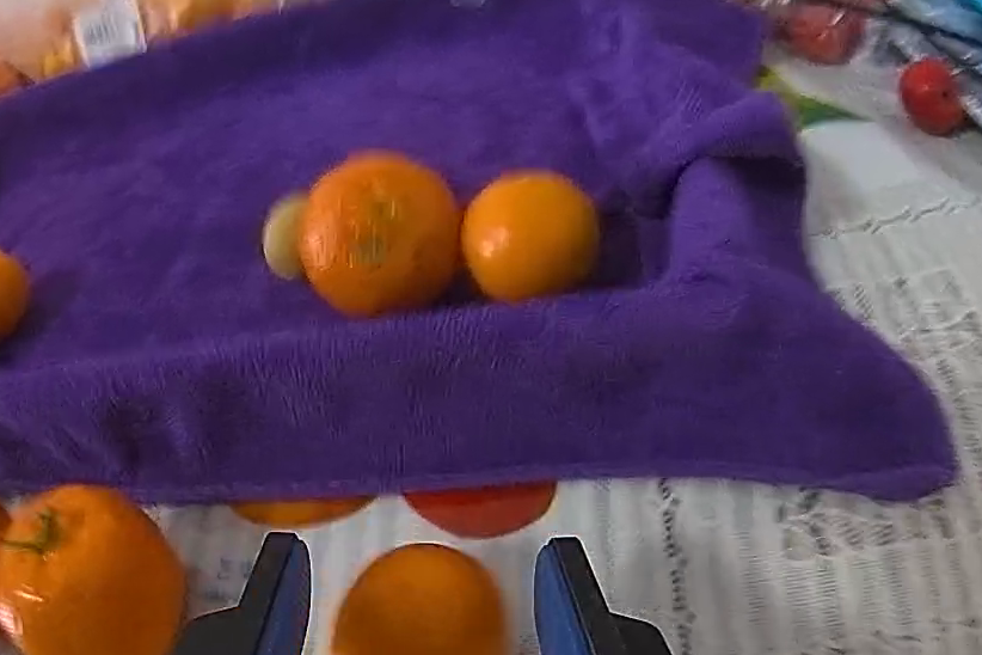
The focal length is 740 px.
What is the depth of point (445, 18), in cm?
28.1
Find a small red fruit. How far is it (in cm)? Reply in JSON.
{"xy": [932, 97], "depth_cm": 20.1}
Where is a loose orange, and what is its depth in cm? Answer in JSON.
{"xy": [417, 637], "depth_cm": 11.7}
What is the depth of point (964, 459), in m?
0.14
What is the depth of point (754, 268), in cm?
13.5
